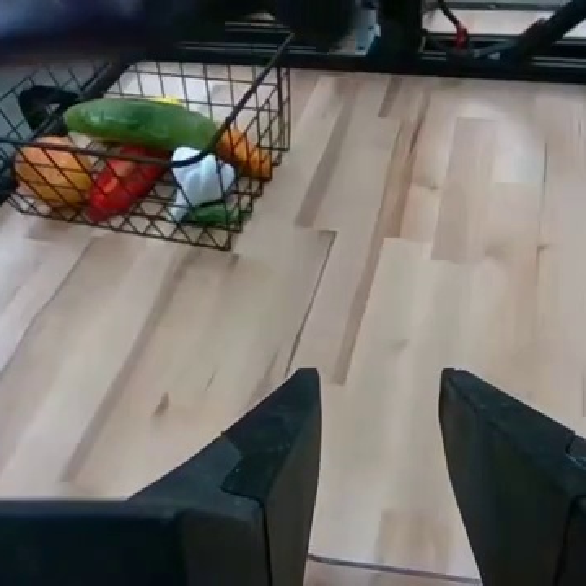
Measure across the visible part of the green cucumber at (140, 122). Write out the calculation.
Physical size ≈ 4.4 cm
Edge pixels: (137, 143), (144, 100)
Apparent size = √((144 − 137)² + (143 − 100)²) = 44 px
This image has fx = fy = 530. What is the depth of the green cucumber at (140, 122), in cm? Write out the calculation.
Distance from the camera = focal length × physical size ÷ apparent size = 530 × 4.4 ÷ 44 = 53.0 cm
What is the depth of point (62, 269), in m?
0.484
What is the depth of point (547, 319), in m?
0.408
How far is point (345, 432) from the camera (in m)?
0.364
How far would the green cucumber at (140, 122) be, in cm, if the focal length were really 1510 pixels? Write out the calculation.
Distance from the camera = focal length × physical size ÷ apparent size = 1510 × 4.4 ÷ 44 = 151.0 cm
